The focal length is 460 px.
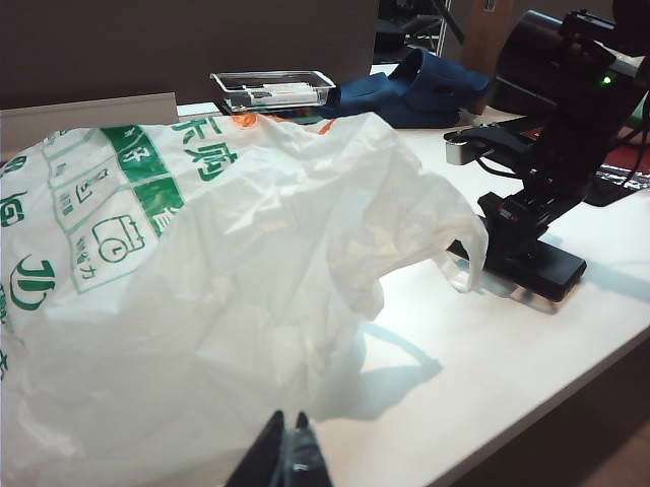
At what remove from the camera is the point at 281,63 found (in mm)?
835

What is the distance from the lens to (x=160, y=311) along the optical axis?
0.21m

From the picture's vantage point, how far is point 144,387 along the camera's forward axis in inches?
8.00

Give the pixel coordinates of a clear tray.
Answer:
(271, 87)

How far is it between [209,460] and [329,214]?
5.58 inches

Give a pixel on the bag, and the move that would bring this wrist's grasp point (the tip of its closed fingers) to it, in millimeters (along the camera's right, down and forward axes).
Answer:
[204,284], offset (-53, -19, 127)

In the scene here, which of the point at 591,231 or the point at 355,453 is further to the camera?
the point at 591,231

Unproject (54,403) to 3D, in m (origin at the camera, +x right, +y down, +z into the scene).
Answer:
(-0.119, 0.068, 0.198)

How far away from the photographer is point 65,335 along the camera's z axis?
0.659 ft

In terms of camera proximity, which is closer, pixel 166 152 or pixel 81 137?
pixel 166 152

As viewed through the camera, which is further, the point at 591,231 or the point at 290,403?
the point at 591,231

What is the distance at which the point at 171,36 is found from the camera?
708 millimetres

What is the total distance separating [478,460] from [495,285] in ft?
0.61

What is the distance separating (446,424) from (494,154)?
0.859 ft

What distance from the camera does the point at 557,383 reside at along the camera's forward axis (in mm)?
351

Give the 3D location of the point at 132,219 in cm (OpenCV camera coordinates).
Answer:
(-10.4, -1.3, 24.0)

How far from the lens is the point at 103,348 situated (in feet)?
0.65

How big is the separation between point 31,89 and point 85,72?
7.5 centimetres

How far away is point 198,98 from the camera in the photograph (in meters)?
0.78
